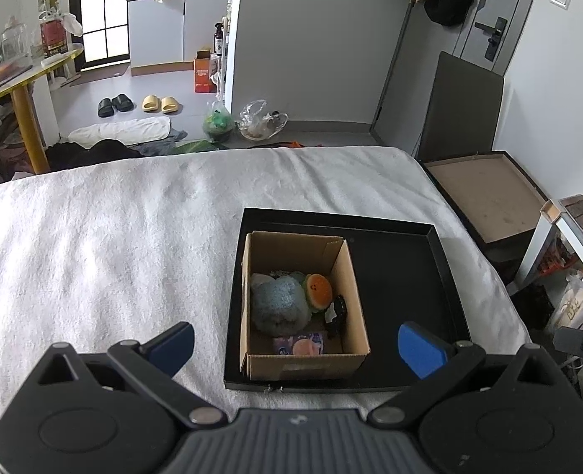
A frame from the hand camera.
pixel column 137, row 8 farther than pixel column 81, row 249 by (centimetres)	119.2
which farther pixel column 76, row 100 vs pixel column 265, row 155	pixel column 76, row 100
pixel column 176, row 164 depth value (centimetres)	68.8
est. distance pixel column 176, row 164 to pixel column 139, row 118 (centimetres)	126.2
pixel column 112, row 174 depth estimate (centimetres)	63.8
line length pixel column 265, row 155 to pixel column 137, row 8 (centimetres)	214.0
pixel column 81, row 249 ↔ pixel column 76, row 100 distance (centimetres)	207.7
